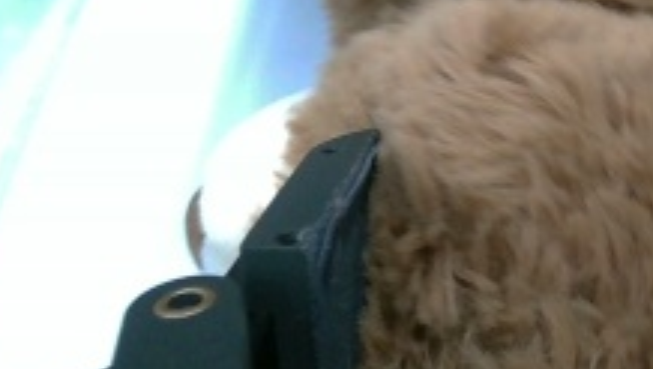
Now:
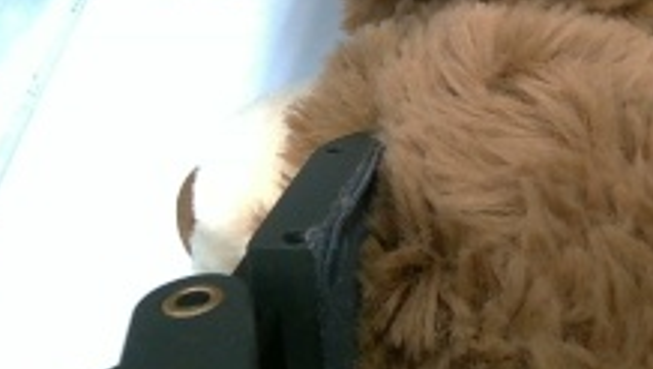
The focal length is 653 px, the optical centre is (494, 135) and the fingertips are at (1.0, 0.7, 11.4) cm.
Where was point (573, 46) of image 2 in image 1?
[557, 30]
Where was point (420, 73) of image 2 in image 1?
[413, 62]
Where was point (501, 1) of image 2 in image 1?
out of view
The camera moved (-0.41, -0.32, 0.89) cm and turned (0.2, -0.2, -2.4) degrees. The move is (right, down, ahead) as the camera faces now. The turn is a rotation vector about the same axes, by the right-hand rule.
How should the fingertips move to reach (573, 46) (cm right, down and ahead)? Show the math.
Same point in image 1: (557, 30)
Lens distortion: small
With the camera's turn undone = (557, 30) rotated by (-0.2, 0.2, 2.4) degrees = (564, 35)
Shift in y = 35 - 46 = -11 px
Pixels from centre = 35 - 135 = -100 px
Depth = (focal length × move down - pixels from centre × move ahead) / shift = (653 × (-0.32) - (-100) × 0.89) / (-11) = (-208.96 - (-89)) / (-11) = -119.96 / (-11) = 10.9 cm
Right of the camera = (x - centre x) × depth / focal length = (573 - 494) × 10.9 / 653 = 1.3 cm
Down from the camera = (y - centre y) × depth / focal length = (46 - 135) × 10.9 / 653 = -1.5 cm
Offset = (right, down, depth) - fingertips = (1.3, -1.5, 10.9) - (1.0, 0.7, 11.4) = (0.3, -2.2, -0.5) cm
Is that point where the fingertips would close? no
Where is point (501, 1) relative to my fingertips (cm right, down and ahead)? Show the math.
Same point in image 1: out of view, so can't triangulate
Estimated depth ≈ 12.0 cm
Right of the camera = (x - centre x) × depth / focal length = (501 - 494) × 12.0 / 653 = 0.1 cm
Down from the camera = (y - centre y) × depth / focal length = (1 - 135) × 12.0 / 653 = -2.5 cm
Offset = (right, down, depth) - fingertips = (0.1, -2.5, 12.0) - (1.0, 0.7, 11.4) = (-0.9, -3.2, 0.6) cm
Is that point where the fingertips would close? no
